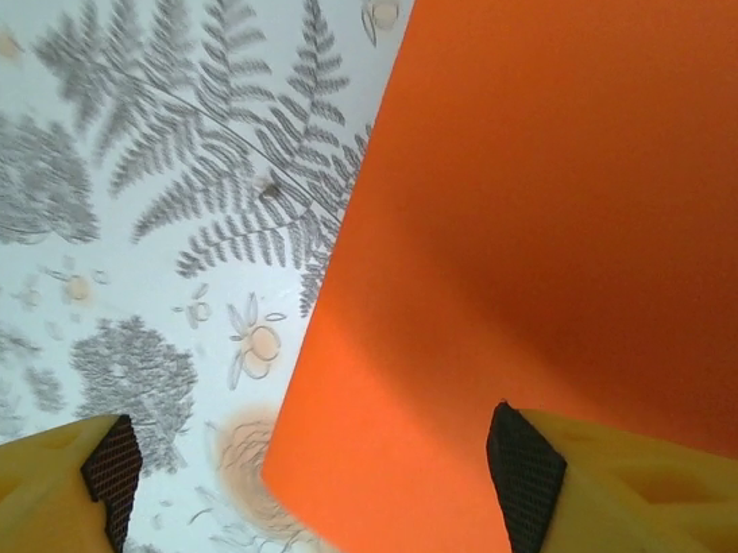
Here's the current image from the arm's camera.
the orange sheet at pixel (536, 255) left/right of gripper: right
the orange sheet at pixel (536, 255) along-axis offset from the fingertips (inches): 1.4
